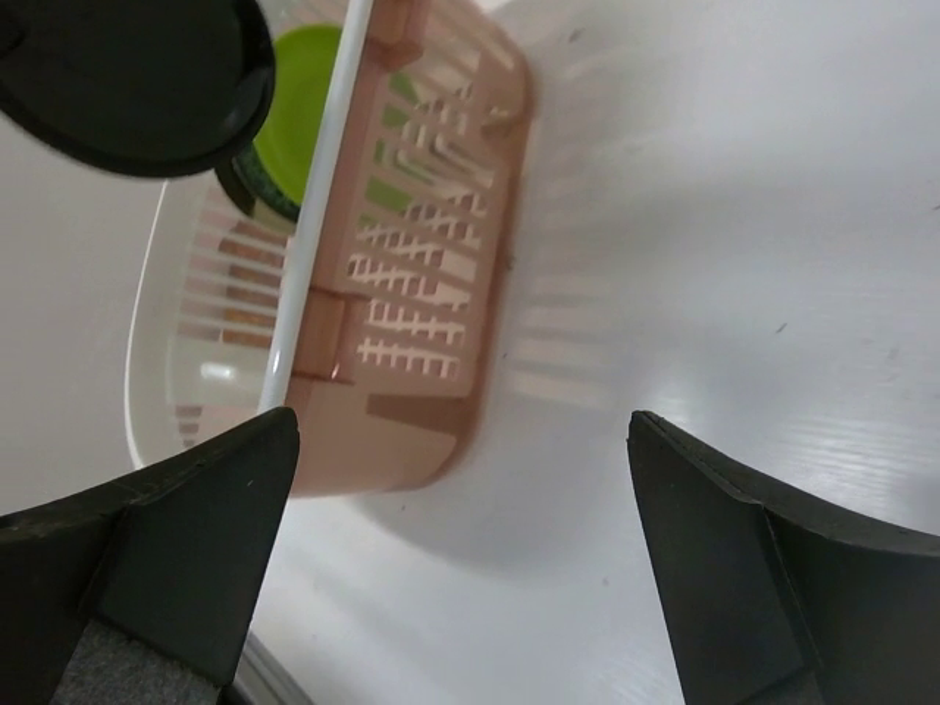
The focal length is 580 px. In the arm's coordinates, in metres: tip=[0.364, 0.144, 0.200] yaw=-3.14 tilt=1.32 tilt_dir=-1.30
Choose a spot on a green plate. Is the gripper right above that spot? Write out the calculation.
Green plate: at (301, 109)
Going straight down, the gripper lands at: (750, 480)
Gap right in the image ≈ -0.230 m
Gap up in the image ≈ 0.273 m
Image right, in the arm's axes = (cos(yaw), sin(yaw)) = (cos(-3.14), sin(-3.14)) = (-1.000, -0.002)
Image up, in the arm's axes = (-sin(yaw), cos(yaw)) = (0.002, -1.000)
Move = gap right * image right + gap up * image up = -0.230 * (-1.000, -0.002) + 0.273 * (0.002, -1.000) = (0.231, -0.273) m
New position = tip + move = (0.364, 0.144) + (0.231, -0.273) = (0.595, -0.129) m
Length of the move = sqrt(0.231^2 + (-0.273)^2) = 0.358 m
Lined up (within 0.02 m)? 0.358 >= 0.02, so no
